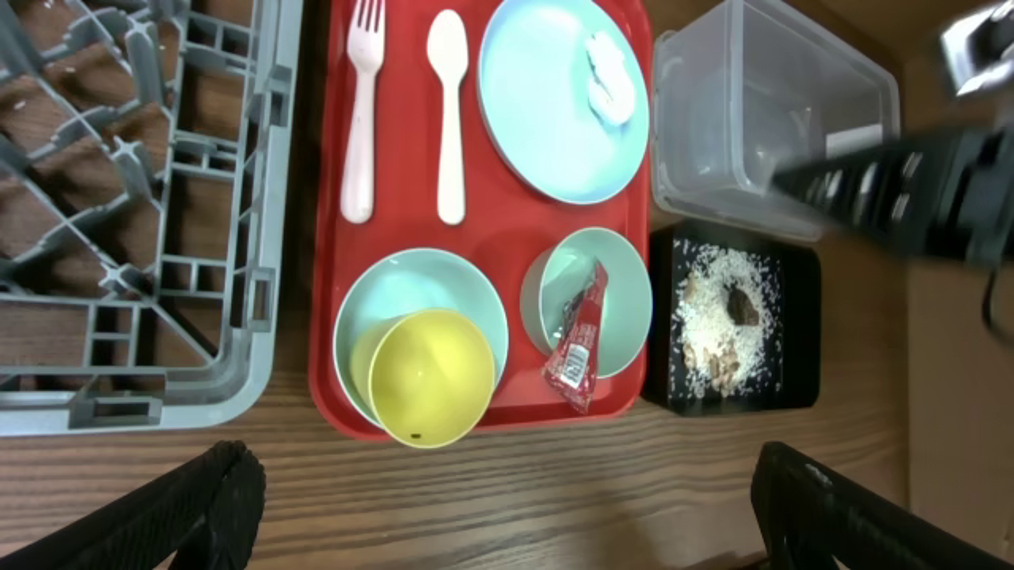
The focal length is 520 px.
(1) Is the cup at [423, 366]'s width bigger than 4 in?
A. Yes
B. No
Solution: B. No
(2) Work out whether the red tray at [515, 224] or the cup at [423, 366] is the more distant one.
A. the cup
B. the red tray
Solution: B. the red tray
